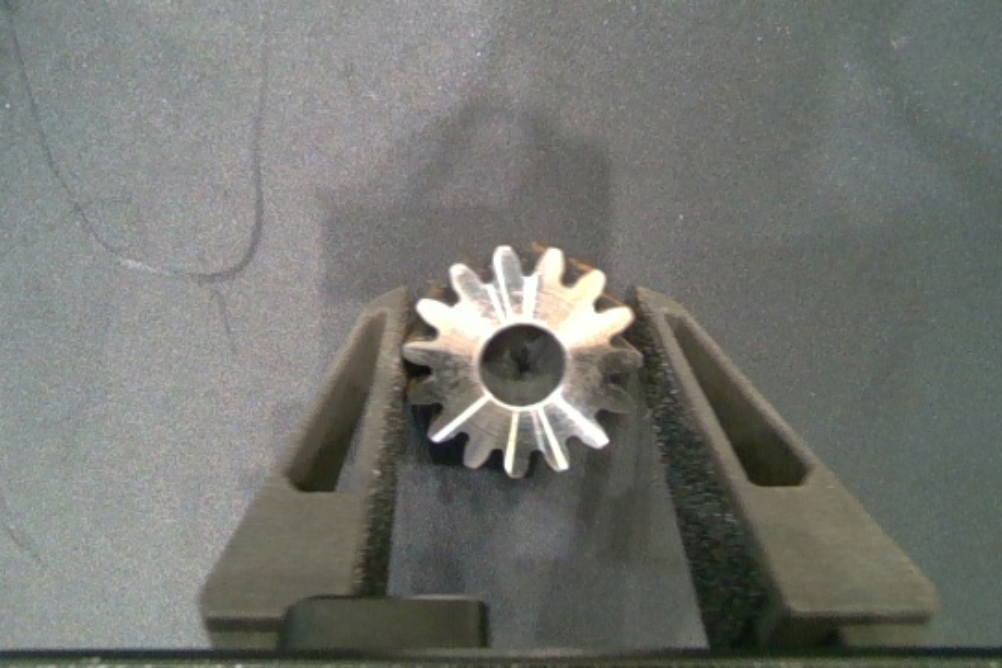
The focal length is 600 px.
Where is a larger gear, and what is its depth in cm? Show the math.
Location: (527, 353)
Edge pixels: (508, 248), (534, 450)
Apparent size = √((534 - 508)² + (450 - 248)²) = 204 px
Physical size ≈ 3.6 cm
Distance from the camera = focal length × physical size / apparent size = 600 × 3.6 / 204 = 10.6 cm
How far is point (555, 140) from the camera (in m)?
0.121
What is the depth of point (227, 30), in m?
0.118
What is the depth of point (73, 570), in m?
0.142
